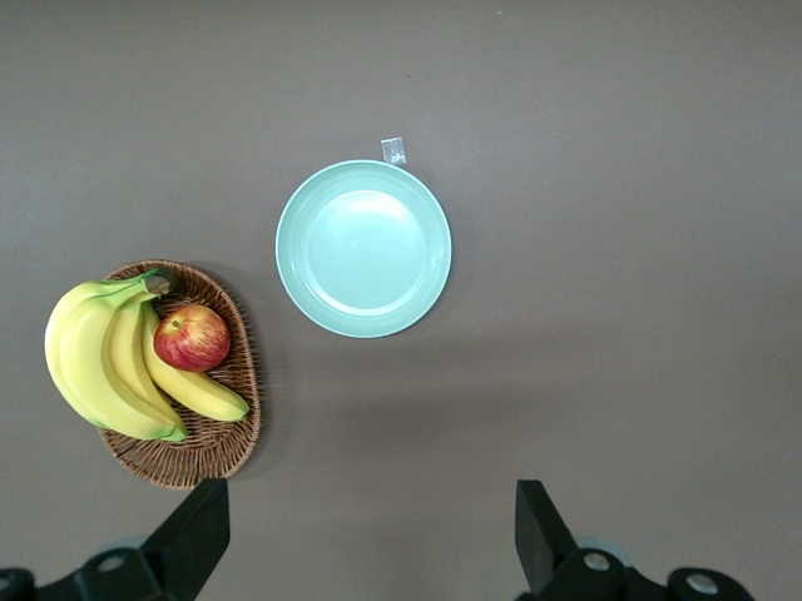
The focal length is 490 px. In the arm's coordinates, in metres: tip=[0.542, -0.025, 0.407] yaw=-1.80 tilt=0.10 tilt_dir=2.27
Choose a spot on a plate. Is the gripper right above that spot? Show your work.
Plate: pixel (364, 238)
Spot straight below the gripper: (416, 302)
Error right in the picture ≈ -0.059 m
Error up in the picture ≈ 0.073 m
Picture right, in the arm's axes = (cos(yaw), sin(yaw)) = (cos(-1.80), sin(-1.80)) = (-0.227, -0.974)
Picture up, in the arm's axes = (-sin(yaw), cos(yaw)) = (0.974, -0.227)
Move = error right * picture right + error up * picture up = -0.059 * (-0.227, -0.974) + 0.073 * (0.974, -0.227) = (0.084, 0.041) m
Goal = tip + move = (0.542, -0.025) + (0.084, 0.041) = (0.626, 0.016) m
Distance to move = sqrt(0.084^2 + 0.041^2) = 0.093 m
Lined up (within 0.02 m)? 0.093 >= 0.02, so no
